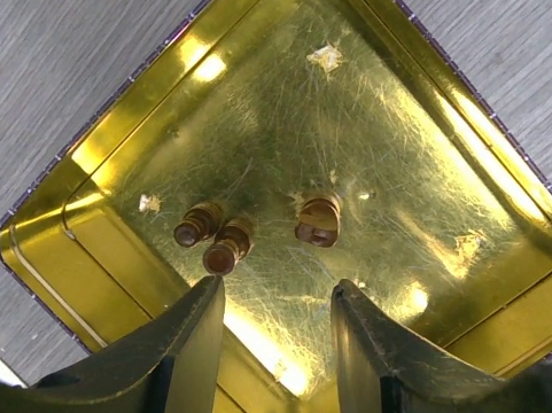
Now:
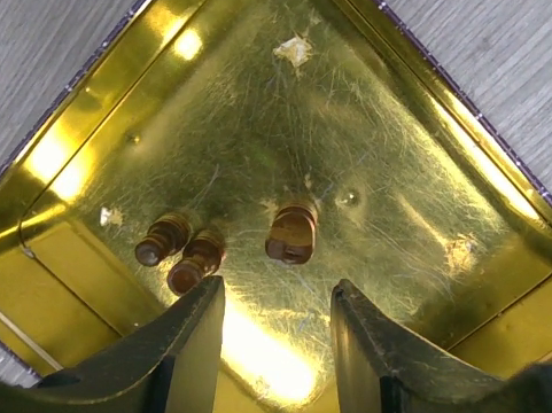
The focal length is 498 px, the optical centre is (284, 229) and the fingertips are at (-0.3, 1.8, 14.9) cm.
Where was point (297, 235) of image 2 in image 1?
[325, 221]
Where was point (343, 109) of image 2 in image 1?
[368, 112]
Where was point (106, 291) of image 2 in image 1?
[137, 274]
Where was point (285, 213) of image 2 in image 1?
[312, 203]
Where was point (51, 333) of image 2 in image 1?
[89, 307]
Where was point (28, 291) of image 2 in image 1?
[70, 268]
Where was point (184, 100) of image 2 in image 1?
[223, 98]
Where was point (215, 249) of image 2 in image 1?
[244, 236]
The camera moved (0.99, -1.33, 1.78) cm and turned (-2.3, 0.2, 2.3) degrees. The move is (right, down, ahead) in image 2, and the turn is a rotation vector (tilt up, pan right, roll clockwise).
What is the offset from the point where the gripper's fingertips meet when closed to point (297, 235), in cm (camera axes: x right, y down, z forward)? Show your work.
In image 1: (325, 221)
Lens distortion: small
Without the rotation = (325, 221) rotated by (2.3, -0.2, -2.3) degrees = (323, 199)
Shift in y = 199 - 235 = -36 px
Pixels from centre = 199 - 229 = -30 px
Depth = (focal length * move down - pixels from centre * move ahead) / shift = (498 * (-1.33) - (-30) * 1.78) / (-36) = (-662.34 - (-53.4)) / (-36) = -608.94 / (-36) = 16.9 cm
Right of the camera = (x - centre x) * depth / focal length = (297 - 284) * 16.9 / 498 = 0.4 cm
Down from the camera = (y - centre y) * depth / focal length = (235 - 229) * 16.9 / 498 = 0.2 cm
Offset = (right, down, depth) - fingertips = (0.4, 0.2, 16.9) - (-0.3, 1.8, 14.9) = (0.7, -1.6, 2.0) cm
Between the fingers? no
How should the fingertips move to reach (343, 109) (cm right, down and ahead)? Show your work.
In image 1: (368, 112)
Lens distortion: small
Without the rotation = (368, 112) rotated by (2.3, -0.2, -2.3) degrees = (362, 87)
Shift in y = 87 - 109 = -22 px
Pixels from centre = 87 - 229 = -142 px
Depth = (focal length * move down - pixels from centre * move ahead) / shift = (498 * (-1.33) - (-142) * 1.78) / (-22) = (-662.34 - (-252.76)) / (-22) = -409.58 / (-22) = 18.6 cm
Right of the camera = (x - centre x) * depth / focal length = (343 - 284) * 18.6 / 498 = 2.2 cm
Down from the camera = (y - centre y) * depth / focal length = (109 - 229) * 18.6 / 498 = -4.5 cm
Offset = (right, down, depth) - fingertips = (2.2, -4.5, 18.6) - (-0.3, 1.8, 14.9) = (2.5, -6.3, 3.7) cm
Between the fingers? no
